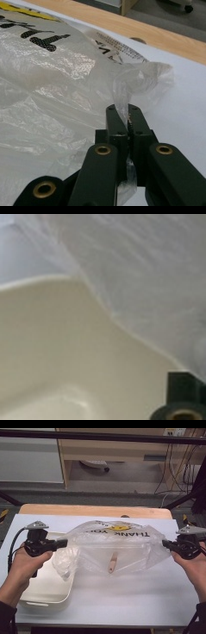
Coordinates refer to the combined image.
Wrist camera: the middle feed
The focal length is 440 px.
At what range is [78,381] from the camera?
263 millimetres

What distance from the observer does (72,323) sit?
23.1 centimetres

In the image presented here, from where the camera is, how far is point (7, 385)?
244 millimetres

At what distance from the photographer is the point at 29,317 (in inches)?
8.50

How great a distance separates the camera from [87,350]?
0.25 meters

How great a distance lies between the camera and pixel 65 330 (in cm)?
23.3

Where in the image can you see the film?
[200, 265]

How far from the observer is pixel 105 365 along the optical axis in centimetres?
24.5

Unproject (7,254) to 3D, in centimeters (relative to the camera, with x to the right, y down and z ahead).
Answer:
(-6.9, -4.6, 34.1)

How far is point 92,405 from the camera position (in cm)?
26.4
